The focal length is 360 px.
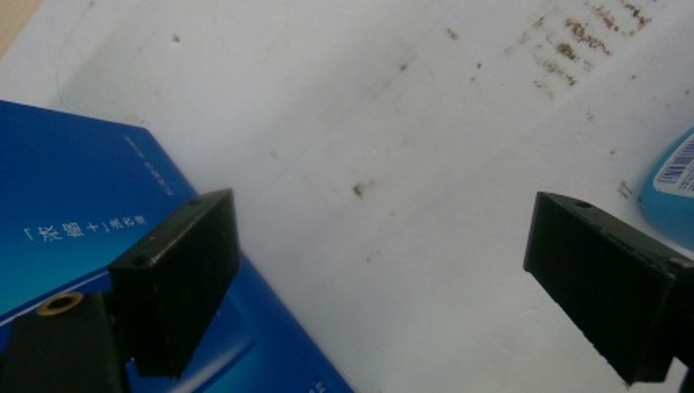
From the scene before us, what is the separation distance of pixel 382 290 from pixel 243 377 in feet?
0.304

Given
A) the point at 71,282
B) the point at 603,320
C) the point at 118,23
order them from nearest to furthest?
the point at 603,320 → the point at 71,282 → the point at 118,23

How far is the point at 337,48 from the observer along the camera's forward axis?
210 mm

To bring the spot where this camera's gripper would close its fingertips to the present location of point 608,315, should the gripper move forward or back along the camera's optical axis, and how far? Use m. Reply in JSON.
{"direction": "back", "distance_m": 0.040}

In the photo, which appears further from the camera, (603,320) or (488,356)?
(488,356)

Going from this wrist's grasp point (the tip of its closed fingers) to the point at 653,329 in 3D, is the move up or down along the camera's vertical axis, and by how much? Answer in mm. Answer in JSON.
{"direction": "down", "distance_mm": 17}

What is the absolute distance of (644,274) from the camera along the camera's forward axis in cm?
6.5

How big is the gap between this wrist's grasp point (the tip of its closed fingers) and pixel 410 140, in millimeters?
105

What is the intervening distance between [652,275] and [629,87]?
0.167 meters

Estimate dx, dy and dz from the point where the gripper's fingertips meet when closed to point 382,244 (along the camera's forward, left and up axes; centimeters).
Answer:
(10.1, -1.1, -2.1)

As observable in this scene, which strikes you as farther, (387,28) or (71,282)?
(387,28)

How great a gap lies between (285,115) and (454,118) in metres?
0.101

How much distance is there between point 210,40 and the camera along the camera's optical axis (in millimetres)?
225

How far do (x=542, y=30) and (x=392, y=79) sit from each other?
0.083 metres

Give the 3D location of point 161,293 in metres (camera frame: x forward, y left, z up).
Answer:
(0.067, 0.035, -0.018)

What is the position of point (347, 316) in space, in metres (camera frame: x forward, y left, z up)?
(0.222, 0.000, -0.075)

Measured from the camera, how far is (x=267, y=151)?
0.734 feet

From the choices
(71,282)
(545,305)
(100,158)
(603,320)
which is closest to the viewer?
(603,320)

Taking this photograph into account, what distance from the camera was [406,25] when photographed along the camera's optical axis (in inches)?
7.94

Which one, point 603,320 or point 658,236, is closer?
point 603,320

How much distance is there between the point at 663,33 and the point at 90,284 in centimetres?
28.2

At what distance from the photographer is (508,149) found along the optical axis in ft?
0.646

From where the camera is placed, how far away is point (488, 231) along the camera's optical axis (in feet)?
0.664

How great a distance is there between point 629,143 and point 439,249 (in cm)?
11.4

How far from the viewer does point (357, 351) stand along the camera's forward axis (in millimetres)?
222

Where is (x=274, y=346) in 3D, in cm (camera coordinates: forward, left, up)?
(19.0, 3.9, -8.0)

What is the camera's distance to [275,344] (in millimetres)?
193
